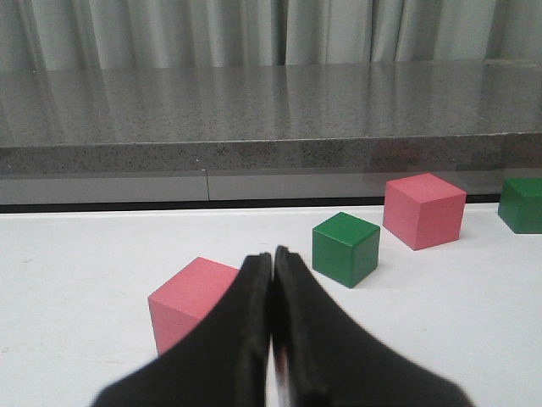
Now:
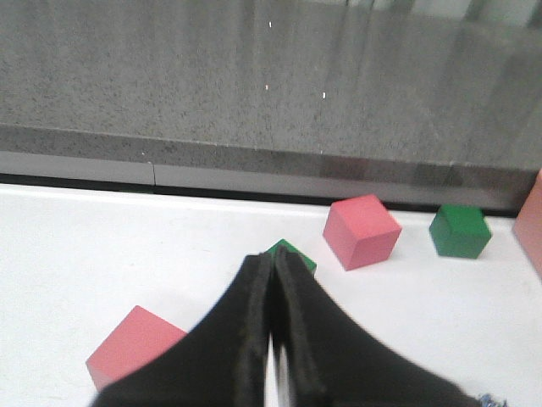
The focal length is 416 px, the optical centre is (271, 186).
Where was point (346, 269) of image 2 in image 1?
[414, 249]
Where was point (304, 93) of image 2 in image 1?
[343, 108]
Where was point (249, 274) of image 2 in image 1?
on the gripper
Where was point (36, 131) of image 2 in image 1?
[102, 148]
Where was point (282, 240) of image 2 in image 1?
[340, 213]
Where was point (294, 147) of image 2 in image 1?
[340, 137]
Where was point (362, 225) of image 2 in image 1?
[422, 193]
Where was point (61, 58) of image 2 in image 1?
[122, 109]
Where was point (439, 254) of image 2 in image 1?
[515, 231]
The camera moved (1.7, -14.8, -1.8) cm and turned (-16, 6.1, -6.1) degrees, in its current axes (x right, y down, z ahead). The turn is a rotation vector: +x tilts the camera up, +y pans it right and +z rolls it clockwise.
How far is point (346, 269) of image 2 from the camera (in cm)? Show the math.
Match in image 1: (414, 249)
Lens distortion: small
Without the rotation = (414, 249) rotated by (16, -6.1, 6.1) degrees = (364, 144)
Shift in y = 144 − 269 = -125 px
Pixels from centre = 144 − 186 = -42 px
Depth = (focal length × move down − pixels from centre × move ahead) ÷ shift = (416 × (-14.8) − (-42) × (-1.8)) ÷ (-125) = (-6156.8 − 75.6) ÷ (-125) = -6232.4 ÷ (-125) = 49.9 cm
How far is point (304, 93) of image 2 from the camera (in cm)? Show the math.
Match in image 1: (343, 108)
Lens distortion: small
Without the rotation = (343, 108) rotated by (16, -6.1, 6.1) degrees = (318, -13)
Shift in y = -13 − 93 = -106 px
Pixels from centre = -13 − 186 = -199 px
Depth = (focal length × move down − pixels from centre × move ahead) ÷ shift = (416 × (-14.8) − (-199) × (-1.8)) ÷ (-106) = (-6156.8 − 358.2) ÷ (-106) = -6515 ÷ (-106) = 61.5 cm
